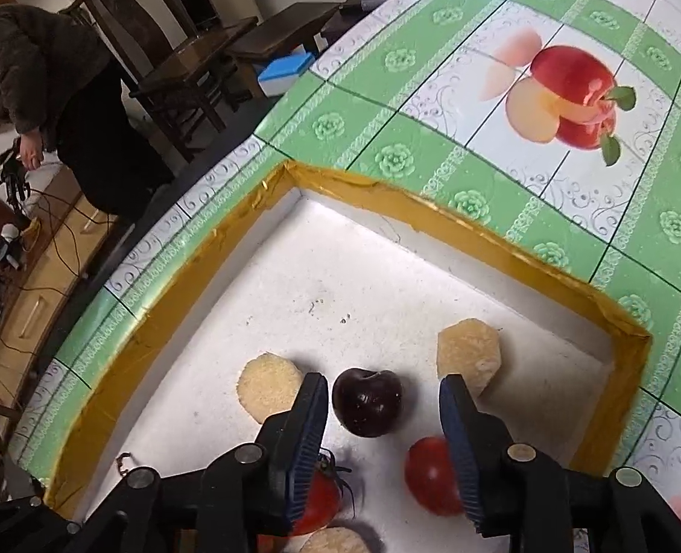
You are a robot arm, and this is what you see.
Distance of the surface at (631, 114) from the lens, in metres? 0.160 m.
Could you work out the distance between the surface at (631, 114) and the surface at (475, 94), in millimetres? 104 mm.
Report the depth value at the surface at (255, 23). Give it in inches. 45.6 in.
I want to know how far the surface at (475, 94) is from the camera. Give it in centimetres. 18.8 cm.
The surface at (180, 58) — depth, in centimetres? 118.4 cm.
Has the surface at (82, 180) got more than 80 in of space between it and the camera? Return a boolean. False
